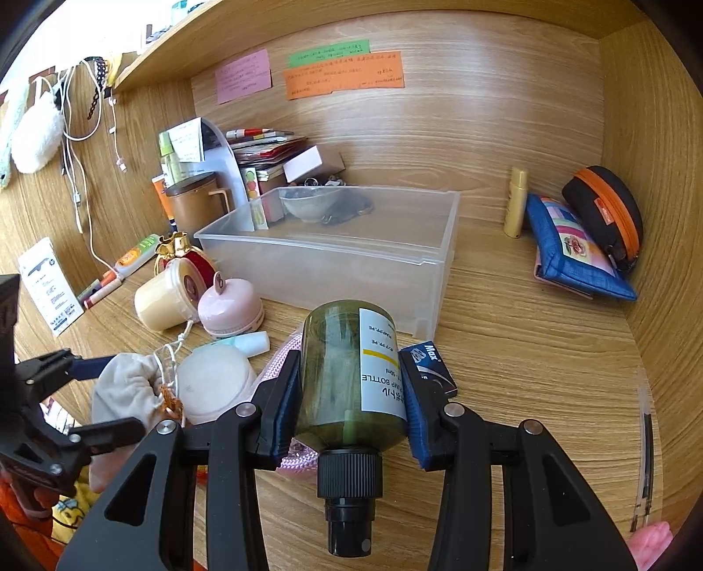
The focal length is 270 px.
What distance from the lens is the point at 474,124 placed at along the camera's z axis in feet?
1.02

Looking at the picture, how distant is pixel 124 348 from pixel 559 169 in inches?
24.86

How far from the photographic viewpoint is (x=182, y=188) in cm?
33.9

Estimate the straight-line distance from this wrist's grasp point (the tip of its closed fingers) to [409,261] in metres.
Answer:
0.08

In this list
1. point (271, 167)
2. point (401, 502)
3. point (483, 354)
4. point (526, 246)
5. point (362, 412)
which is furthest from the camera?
point (271, 167)

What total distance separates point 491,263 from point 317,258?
8.36 inches

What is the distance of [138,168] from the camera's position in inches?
15.01

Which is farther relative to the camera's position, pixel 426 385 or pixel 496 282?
pixel 496 282

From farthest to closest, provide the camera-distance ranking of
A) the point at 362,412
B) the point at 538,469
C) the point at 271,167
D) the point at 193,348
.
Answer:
the point at 271,167, the point at 193,348, the point at 362,412, the point at 538,469

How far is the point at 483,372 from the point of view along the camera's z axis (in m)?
0.18

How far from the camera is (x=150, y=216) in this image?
17.45 inches

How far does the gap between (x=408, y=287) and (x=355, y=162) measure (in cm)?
32.2

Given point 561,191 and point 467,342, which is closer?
point 467,342

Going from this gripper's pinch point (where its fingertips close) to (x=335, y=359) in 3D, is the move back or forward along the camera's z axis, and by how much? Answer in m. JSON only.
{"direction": "back", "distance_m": 0.043}

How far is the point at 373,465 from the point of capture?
7.1 centimetres

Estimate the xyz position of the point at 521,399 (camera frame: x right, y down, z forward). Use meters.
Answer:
(0.123, 0.077, 0.152)

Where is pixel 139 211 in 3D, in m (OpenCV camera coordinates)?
(-0.424, -0.162, 0.416)

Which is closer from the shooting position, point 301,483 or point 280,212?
point 301,483

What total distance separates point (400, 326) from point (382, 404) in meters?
0.14

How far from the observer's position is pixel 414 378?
91mm

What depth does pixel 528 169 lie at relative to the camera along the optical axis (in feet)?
1.02

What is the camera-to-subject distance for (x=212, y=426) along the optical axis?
0.222 ft

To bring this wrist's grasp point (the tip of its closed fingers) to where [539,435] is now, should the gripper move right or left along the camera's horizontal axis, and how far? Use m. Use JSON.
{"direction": "right", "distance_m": 0.056}

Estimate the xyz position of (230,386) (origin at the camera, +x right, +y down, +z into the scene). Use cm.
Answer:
(-7.5, 6.1, 15.4)

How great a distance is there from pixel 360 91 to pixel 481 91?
0.618 feet

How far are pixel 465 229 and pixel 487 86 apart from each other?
22.7cm

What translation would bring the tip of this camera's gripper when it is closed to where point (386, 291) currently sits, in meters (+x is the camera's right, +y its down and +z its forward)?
(0.028, -0.036, 0.068)
